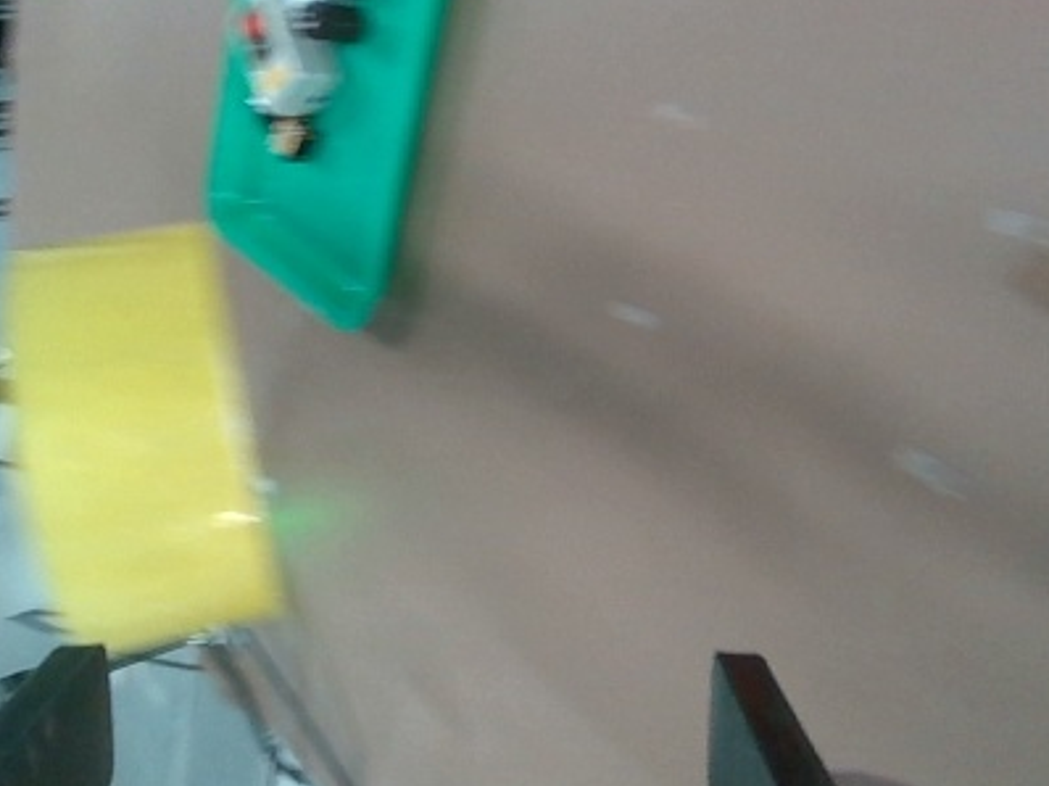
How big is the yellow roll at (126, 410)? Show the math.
Physical size ~ 10.8 cm
Edges: (93, 240), (170, 636)
Size in the image = sqrt((170 - 93)**2 + (636 - 240)**2) = 403 px
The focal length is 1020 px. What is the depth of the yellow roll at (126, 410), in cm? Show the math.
Depth = focal length * physical size / size in the image = 1020 * 10.8 / 403 = 27.3 cm
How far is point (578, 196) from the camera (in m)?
0.67
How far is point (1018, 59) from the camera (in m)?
0.47
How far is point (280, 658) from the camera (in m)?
1.04
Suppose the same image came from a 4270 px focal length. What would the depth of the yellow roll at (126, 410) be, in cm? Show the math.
Depth = focal length * physical size / size in the image = 4270 * 10.8 / 403 = 114.4 cm
